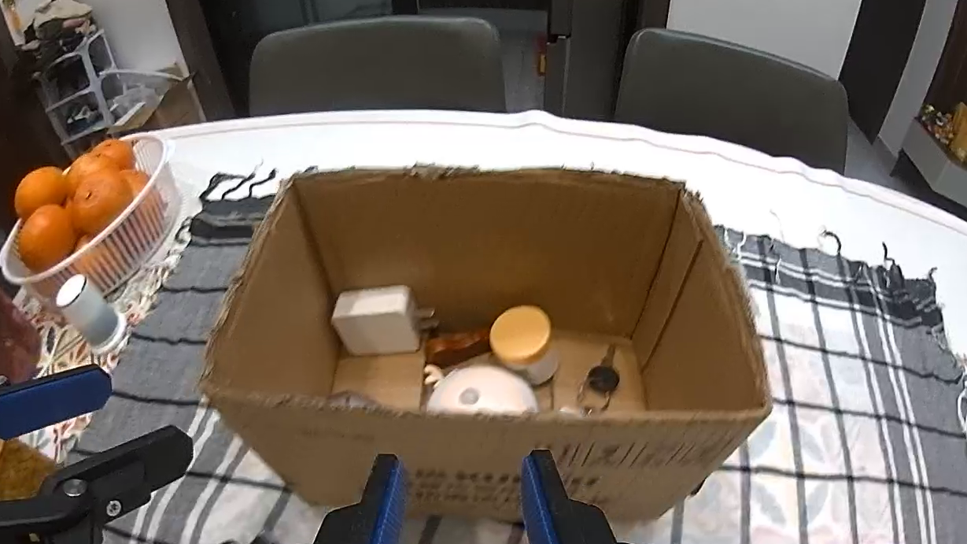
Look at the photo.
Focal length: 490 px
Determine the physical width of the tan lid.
The true width of the tan lid is 39 mm.
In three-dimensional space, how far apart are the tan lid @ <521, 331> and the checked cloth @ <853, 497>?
Going straight from the tan lid @ <521, 331> to the checked cloth @ <853, 497> covers 294 mm.
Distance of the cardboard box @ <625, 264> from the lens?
Measured from the camera, the cardboard box @ <625, 264> is 293 mm away.
